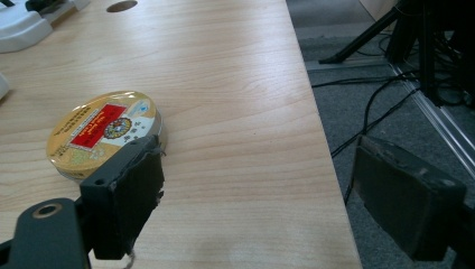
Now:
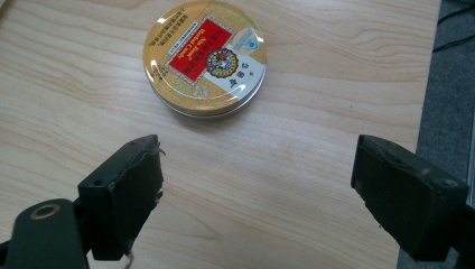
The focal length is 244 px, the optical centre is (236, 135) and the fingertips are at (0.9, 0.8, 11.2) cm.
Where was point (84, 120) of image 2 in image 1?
out of view
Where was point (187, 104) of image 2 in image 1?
[83, 166]
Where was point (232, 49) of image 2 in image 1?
[126, 116]
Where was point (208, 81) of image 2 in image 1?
[105, 144]
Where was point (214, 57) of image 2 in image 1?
[111, 126]
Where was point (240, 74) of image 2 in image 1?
[133, 130]
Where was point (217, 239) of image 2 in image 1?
out of view
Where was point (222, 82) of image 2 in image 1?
[117, 140]
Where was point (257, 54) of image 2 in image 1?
[147, 113]
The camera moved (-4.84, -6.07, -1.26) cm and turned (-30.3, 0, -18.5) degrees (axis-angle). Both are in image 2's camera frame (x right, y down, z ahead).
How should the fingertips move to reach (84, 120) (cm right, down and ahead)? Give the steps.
In image 1: out of view, so can't triangulate
Depth ≈ 15.1 cm
Right of the camera = (x - centre x) · depth / focal length = (84 - 236) · 15.1 / 244 = -9.4 cm
Down from the camera = (y - centre y) · depth / focal length = (120 - 135) · 15.1 / 244 = -0.9 cm
From the fingertips = (right, down, depth) - fingertips = (-9.4, -0.9, 15.1) - (0.9, 0.8, 11.2) = (-10.3, -1.7, 3.9) cm
Is that point where the fingertips would close? no
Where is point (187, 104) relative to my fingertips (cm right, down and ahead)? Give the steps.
In image 1: (83, 166)
Lens distortion: small
Corrected for the turn = (83, 166) rotated by (30.3, 0, 18.5) degrees = (82, -27)
Shift in y = -27 - 104 = -131 px
Pixels from centre = -27 - 135 = -162 px
Depth = (focal length · move down - pixels from centre · move ahead) / shift = (244 · (-6.07) - (-162) · (-1.26)) / (-131) = (-1481.08 - 204.12) / (-131) = -1685.2 / (-131) = 12.9 cm
Right of the camera = (x - centre x) · depth / focal length = (187 - 236) · 12.9 / 244 = -2.6 cm
Down from the camera = (y - centre y) · depth / focal length = (104 - 135) · 12.9 / 244 = -1.6 cm
From the fingertips = (right, down, depth) - fingertips = (-2.6, -1.6, 12.9) - (0.9, 0.8, 11.2) = (-3.5, -2.4, 1.7) cm
Is that point where the fingertips would close? no
